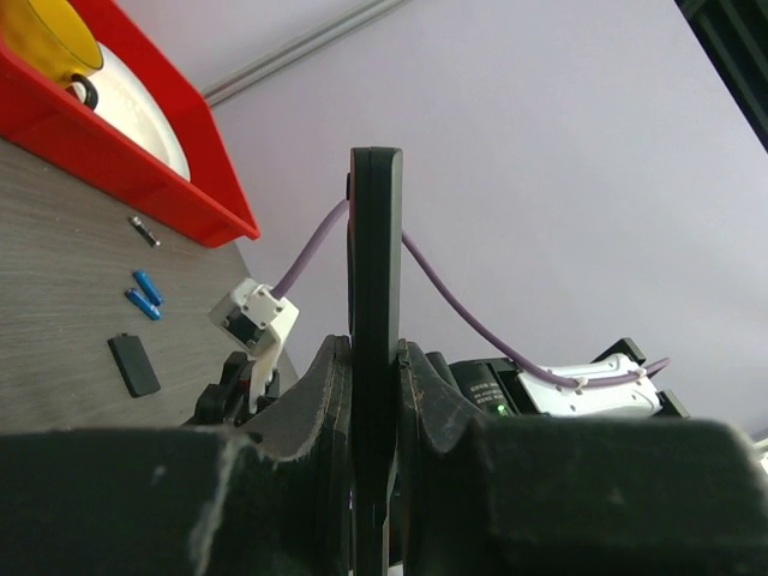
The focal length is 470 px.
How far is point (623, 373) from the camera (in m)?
0.430
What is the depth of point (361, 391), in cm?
12.2
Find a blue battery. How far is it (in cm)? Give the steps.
Location: (145, 282)
Opposite edges: (137, 270), (159, 303)
Size in pixels = sqrt((159 - 137)**2 + (303 - 270)**2) = 40 px
Real size ~ 4.2 cm
Distance = focal length * real size / size in pixels = 470 * 4.2 / 40 = 49.4 cm
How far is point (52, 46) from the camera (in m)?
0.386
